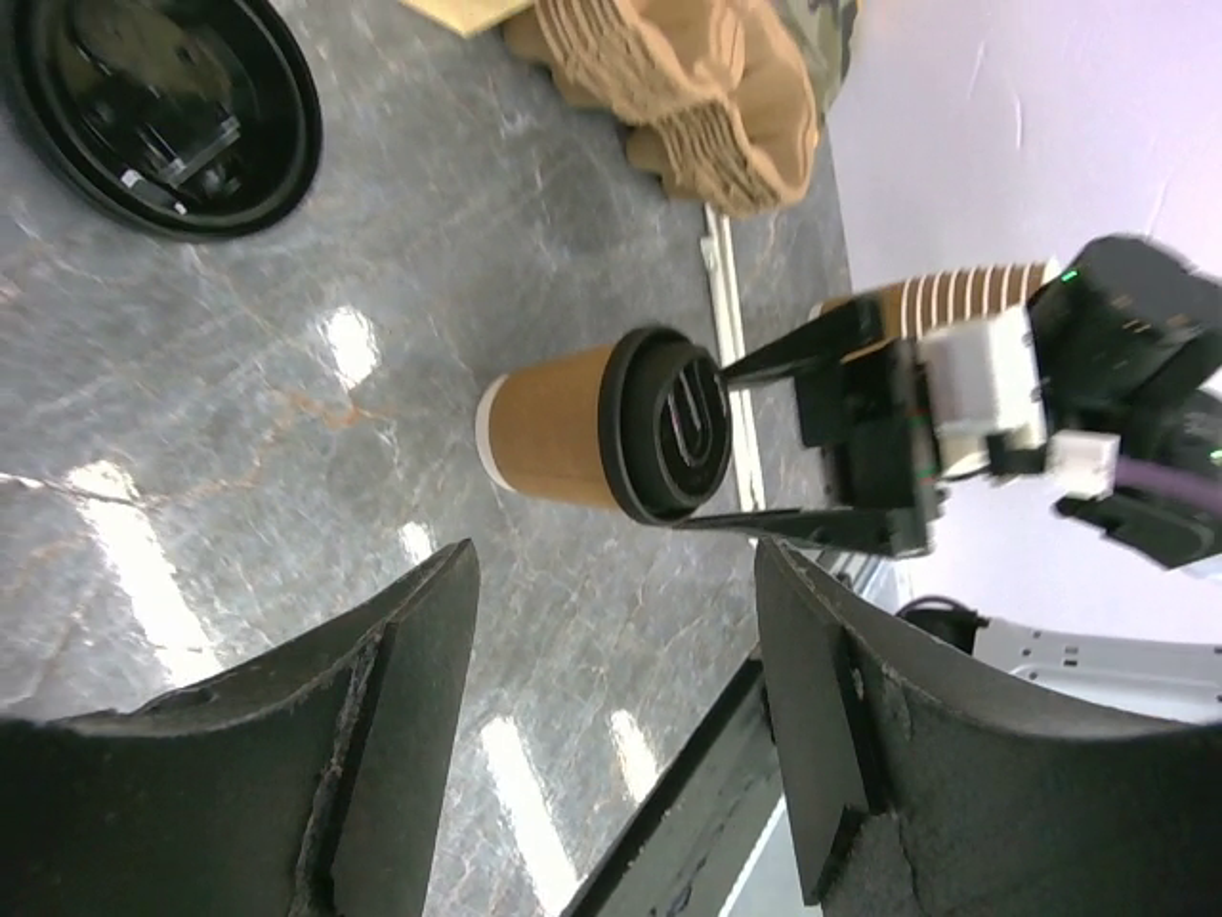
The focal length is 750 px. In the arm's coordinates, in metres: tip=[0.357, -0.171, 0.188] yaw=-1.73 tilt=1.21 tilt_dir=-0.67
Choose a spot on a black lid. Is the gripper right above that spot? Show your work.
Black lid: at (172, 109)
Spot straight below the gripper: (210, 539)
Offset right in the image ≈ -0.026 m
Offset up in the image ≈ 0.138 m
Image right, in the arm's axes = (cos(yaw), sin(yaw)) = (cos(-1.73), sin(-1.73)) = (-0.159, -0.987)
Image up, in the arm's axes = (-sin(yaw), cos(yaw)) = (0.987, -0.159)
Move = offset right · image right + offset up · image up = -0.026 · (-0.159, -0.987) + 0.138 · (0.987, -0.159) = (0.140, 0.004) m
Target = tip + move = (0.357, -0.171) + (0.140, 0.004) = (0.497, -0.167) m
Distance to move = √(0.140² + 0.004²) = 0.140 m
Lined up (within 0.02 m)? 0.140 ≥ 0.02, so no
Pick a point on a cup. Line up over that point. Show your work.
Cup: at (617, 425)
Spot straight below the gripper: (210, 539)
Offset right in the image ≈ 0.116 m
Offset up in the image ≈ 0.044 m
Image right, in the arm's axes = (cos(yaw), sin(yaw)) = (cos(-1.73), sin(-1.73)) = (-0.159, -0.987)
Image up, in the arm's axes = (-sin(yaw), cos(yaw)) = (0.987, -0.159)
Move = offset right · image right + offset up · image up = 0.116 · (-0.159, -0.987) + 0.044 · (0.987, -0.159) = (0.025, -0.121) m
Target = tip + move = (0.357, -0.171) + (0.025, -0.121) = (0.382, -0.292) m
Distance to move = √(0.025² + (-0.121)²) = 0.124 m
Lined up already (within 0.02 m)? 0.124 ≥ 0.02, so no
